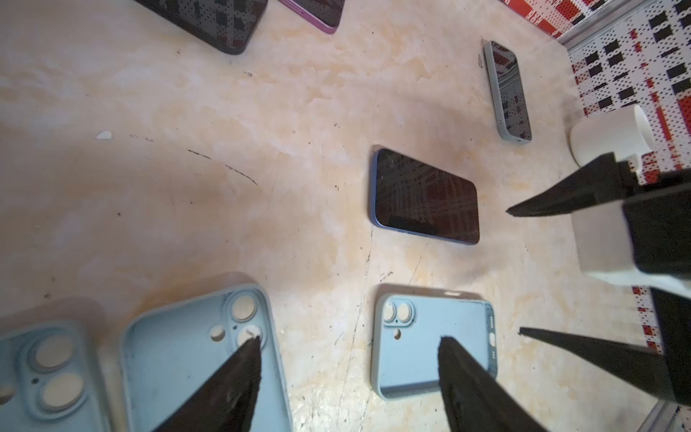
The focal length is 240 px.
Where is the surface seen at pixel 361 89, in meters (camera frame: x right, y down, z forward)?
(0.011, -0.116, 0.243)

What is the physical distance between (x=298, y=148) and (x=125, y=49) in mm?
120

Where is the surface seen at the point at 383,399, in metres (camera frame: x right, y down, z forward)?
(0.025, 0.132, 0.185)

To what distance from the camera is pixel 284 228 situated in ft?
0.595

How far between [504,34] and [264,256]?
52.5 cm

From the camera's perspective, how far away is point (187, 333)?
0.467ft

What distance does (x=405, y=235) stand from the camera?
0.236 metres

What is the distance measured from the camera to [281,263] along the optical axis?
0.176 metres

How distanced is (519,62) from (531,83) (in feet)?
0.139

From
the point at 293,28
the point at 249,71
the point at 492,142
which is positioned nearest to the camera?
the point at 249,71

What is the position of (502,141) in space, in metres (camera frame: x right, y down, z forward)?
(0.220, -0.098, 0.353)

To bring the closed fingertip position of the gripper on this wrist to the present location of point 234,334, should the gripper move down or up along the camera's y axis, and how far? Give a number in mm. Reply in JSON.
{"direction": "down", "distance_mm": 21}

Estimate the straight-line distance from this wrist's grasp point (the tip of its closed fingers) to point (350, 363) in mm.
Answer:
108

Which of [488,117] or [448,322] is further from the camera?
[488,117]

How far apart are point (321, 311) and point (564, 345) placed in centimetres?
17.5

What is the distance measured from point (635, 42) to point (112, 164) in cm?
89.5

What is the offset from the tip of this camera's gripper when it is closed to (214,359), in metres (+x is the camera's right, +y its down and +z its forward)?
(-0.081, 0.031, 0.052)

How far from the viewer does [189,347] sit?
0.142 m

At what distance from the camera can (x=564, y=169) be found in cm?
43.8

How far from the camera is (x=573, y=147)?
0.460 metres

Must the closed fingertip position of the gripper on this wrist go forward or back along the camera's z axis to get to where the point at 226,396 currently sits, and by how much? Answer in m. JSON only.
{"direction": "back", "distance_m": 0.028}

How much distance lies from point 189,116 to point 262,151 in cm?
5.0

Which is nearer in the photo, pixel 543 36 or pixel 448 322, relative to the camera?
pixel 448 322

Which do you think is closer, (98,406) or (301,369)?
(98,406)

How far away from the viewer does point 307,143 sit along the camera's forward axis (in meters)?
0.204

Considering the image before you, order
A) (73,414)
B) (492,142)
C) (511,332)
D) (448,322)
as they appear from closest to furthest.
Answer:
(73,414)
(448,322)
(511,332)
(492,142)

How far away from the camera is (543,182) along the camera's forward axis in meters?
0.391
